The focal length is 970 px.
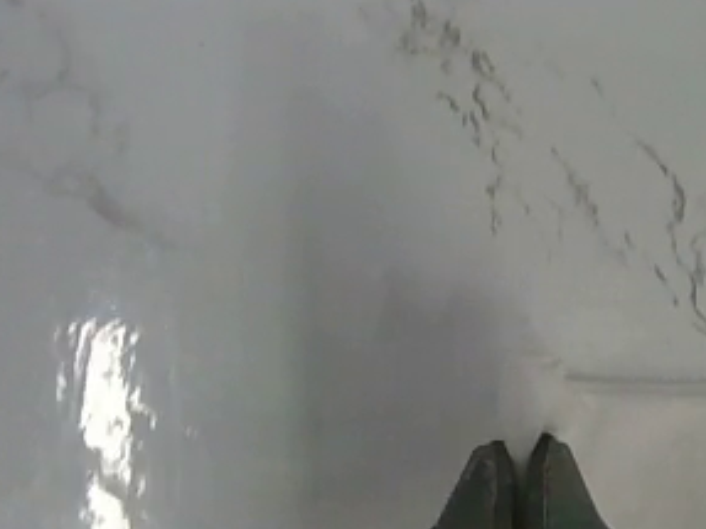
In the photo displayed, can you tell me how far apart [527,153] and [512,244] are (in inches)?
0.58

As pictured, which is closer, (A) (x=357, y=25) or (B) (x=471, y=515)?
(B) (x=471, y=515)

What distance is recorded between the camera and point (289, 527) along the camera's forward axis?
0.161 metres

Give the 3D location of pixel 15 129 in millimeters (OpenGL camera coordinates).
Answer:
(-48, 19, -152)

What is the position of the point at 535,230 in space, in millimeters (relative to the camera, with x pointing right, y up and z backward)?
(30, 6, -156)

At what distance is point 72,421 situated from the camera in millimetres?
157

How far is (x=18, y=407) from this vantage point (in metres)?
0.157

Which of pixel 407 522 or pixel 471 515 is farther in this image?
pixel 407 522

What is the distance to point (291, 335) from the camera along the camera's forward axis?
0.515 feet

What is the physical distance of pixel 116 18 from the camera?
15.1 centimetres

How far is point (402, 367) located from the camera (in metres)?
0.158

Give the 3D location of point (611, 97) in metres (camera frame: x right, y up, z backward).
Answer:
(0.042, 0.027, -0.154)

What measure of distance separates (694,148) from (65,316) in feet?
0.339

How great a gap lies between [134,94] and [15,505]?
6.6cm

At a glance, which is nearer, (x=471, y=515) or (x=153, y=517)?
(x=471, y=515)

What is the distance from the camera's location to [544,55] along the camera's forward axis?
15.3 centimetres

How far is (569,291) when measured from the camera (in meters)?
0.158

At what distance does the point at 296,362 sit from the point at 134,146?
0.041 m

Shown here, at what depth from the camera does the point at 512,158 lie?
0.508 ft

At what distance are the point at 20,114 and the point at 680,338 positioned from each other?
10.9 centimetres

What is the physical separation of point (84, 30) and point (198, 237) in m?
0.033
